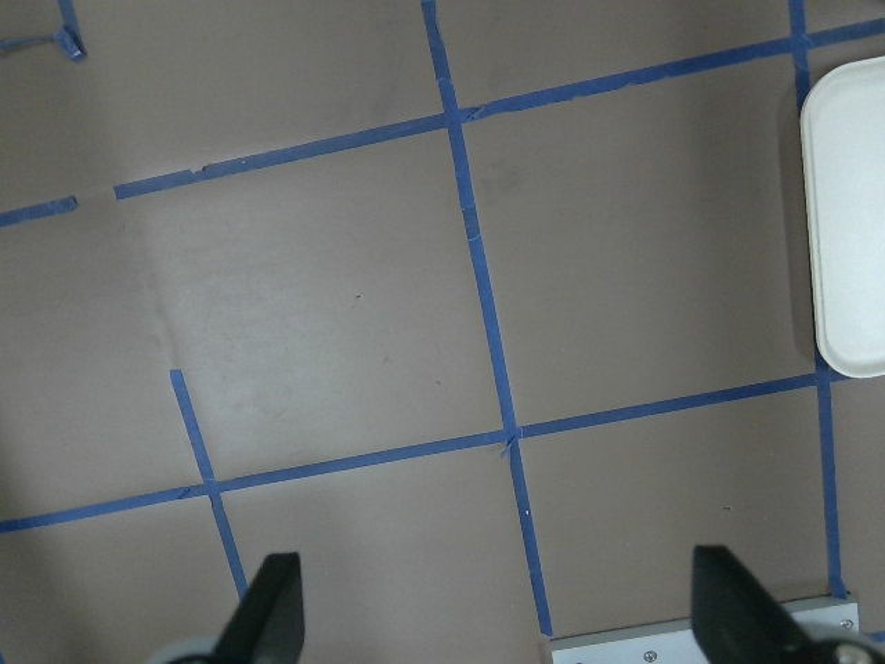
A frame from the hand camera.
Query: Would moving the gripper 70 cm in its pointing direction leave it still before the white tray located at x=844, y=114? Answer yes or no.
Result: No.
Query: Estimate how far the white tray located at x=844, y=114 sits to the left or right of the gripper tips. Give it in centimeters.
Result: right by 26.1
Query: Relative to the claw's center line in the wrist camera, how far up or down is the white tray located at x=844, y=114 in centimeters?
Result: up by 18.2
